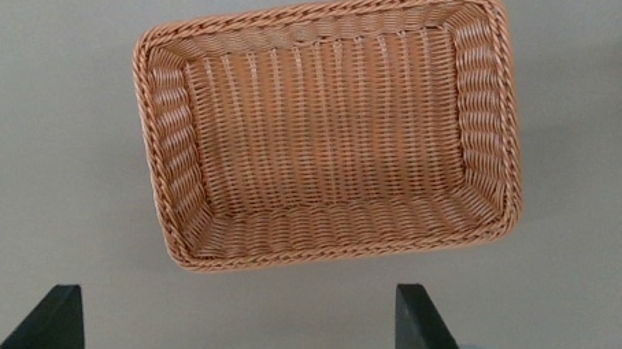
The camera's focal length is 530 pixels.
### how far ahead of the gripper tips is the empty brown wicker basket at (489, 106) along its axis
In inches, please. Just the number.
14

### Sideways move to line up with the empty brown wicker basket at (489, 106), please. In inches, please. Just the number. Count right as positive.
+9

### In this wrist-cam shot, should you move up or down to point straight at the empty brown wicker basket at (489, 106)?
up

